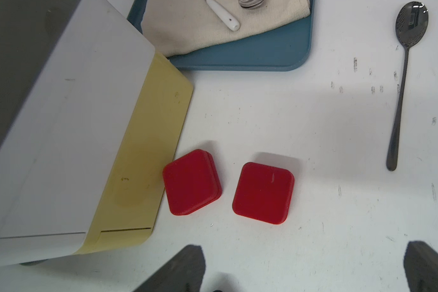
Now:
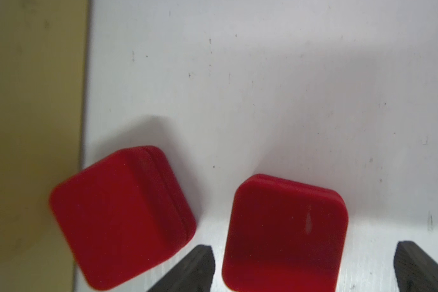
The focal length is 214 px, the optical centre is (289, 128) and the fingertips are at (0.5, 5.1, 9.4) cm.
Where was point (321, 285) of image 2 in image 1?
[278, 209]
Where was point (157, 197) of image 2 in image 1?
[208, 170]
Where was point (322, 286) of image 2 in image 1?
[279, 209]
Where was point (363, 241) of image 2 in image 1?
[305, 201]
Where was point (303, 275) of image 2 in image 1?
[269, 204]
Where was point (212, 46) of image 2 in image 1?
[240, 111]
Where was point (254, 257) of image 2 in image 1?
[247, 194]
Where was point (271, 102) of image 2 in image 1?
[263, 133]
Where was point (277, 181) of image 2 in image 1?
[261, 163]
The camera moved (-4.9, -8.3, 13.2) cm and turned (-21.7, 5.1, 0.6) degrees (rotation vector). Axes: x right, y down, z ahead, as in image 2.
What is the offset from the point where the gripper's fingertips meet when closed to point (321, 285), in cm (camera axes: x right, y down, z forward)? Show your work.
Match in image 1: (278, 209)
Lens distortion: small
Without the rotation = (278, 209) rotated by (21.7, -5.1, -0.6) degrees = (260, 125)
Parallax in y = 125 − 285 = -160 px
Pixels from centre = 125 − 128 = -3 px
Depth = (focal length × move down − pixels from centre × move ahead) / parallax = (214 × (-8.3) − (-3) × 13.2) / (-160) = (-1776.2 − (-39.6)) / (-160) = -1736.6 / (-160) = 10.9 cm
Right of the camera ≈ 1.6 cm
Down from the camera ≈ 7.5 cm
From the fingertips = (right, down, depth) − fingertips = (1.6, 7.5, 10.9) − (0.5, 5.1, 9.4) = (1.1, 2.4, 1.5) cm
Between the fingers? no
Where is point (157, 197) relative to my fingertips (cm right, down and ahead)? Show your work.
Match in image 1: (208, 170)
Lens distortion: small
Without the rotation = (208, 170) rotated by (21.7, -5.1, -0.6) degrees = (186, 89)
Parallax in y = 89 − 197 = -108 px
Pixels from centre = 89 − 128 = -39 px
Depth = (focal length × move down − pixels from centre × move ahead) / parallax = (214 × (-8.3) − (-39) × 13.2) / (-108) = (-1776.2 − (-514.8)) / (-108) = -1261.4 / (-108) = 11.7 cm
Right of the camera ≈ -7.3 cm
Down from the camera ≈ 3.5 cm
From the fingertips = (right, down, depth) − fingertips = (-7.3, 3.5, 11.7) − (0.5, 5.1, 9.4) = (-7.8, -1.6, 2.3) cm
Between the fingers? no
